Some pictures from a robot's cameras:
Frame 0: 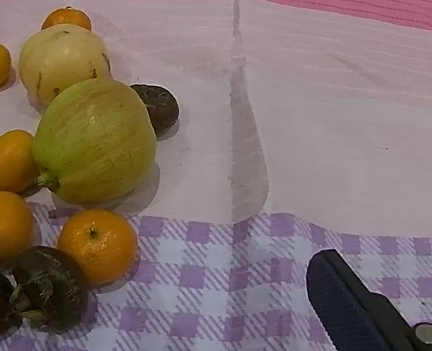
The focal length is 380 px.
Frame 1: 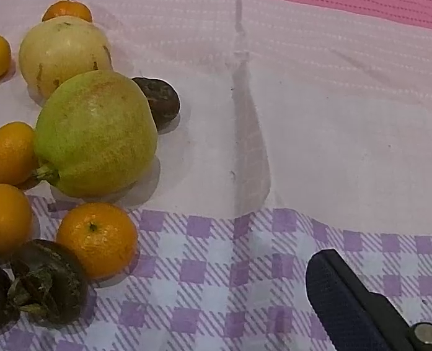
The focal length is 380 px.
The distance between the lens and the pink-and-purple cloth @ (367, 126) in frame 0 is 0.256 m.
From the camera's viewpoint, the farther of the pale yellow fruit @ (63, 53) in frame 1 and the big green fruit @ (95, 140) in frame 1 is the pale yellow fruit.
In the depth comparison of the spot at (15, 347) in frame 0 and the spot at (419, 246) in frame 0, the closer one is the spot at (15, 347) in frame 0.
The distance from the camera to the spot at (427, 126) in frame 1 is 0.260 m.
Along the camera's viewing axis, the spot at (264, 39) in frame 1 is 0.293 m out.
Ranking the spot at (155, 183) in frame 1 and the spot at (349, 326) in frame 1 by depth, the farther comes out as the spot at (155, 183) in frame 1.
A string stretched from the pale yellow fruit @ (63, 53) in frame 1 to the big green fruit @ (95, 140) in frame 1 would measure 0.089 m.
